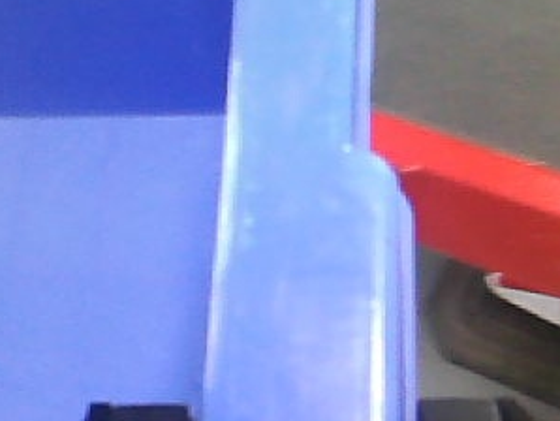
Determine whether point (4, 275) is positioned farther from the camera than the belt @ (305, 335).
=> yes
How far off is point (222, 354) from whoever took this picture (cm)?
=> 9.8 centimeters from the camera.
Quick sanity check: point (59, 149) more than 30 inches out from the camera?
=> no
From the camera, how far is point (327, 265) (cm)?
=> Close to 10.3 centimeters.
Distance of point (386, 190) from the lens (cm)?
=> Around 10.8 centimeters.
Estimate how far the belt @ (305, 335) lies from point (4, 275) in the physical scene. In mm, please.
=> About 215 millimeters apart.
